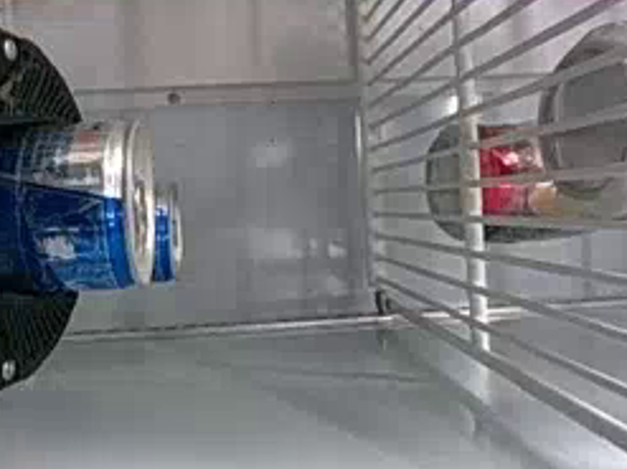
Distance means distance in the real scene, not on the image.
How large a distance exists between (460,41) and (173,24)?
244 millimetres

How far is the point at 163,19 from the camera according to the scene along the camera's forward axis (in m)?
0.415

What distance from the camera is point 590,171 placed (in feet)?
0.607

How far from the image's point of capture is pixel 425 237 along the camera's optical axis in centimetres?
46.6

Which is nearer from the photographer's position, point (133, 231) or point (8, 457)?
point (133, 231)

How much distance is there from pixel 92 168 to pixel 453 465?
0.514ft

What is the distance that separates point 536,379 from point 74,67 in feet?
1.227

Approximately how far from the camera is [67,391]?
28.9 centimetres

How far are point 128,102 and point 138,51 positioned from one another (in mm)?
40

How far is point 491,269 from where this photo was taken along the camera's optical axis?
0.489 metres

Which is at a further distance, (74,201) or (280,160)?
(280,160)

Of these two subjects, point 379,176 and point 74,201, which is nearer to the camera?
point 74,201

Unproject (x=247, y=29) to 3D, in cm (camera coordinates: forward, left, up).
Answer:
(42.6, 5.3, 16.3)

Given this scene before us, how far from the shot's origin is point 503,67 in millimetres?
464

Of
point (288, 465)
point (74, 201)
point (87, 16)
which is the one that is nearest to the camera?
point (74, 201)

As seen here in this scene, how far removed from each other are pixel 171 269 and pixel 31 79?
13.7 cm

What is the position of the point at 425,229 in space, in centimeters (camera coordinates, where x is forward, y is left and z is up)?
(46.6, -9.0, 0.5)

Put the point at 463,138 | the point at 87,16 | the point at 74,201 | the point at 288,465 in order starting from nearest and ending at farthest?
the point at 74,201 → the point at 288,465 → the point at 463,138 → the point at 87,16

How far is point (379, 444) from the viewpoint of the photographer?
220 mm

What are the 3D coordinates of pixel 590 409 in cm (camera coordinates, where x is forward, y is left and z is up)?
(20.3, -9.4, -6.0)

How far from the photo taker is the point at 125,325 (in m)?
0.426

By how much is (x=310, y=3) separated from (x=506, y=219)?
273 mm

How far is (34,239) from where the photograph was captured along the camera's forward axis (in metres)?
0.140
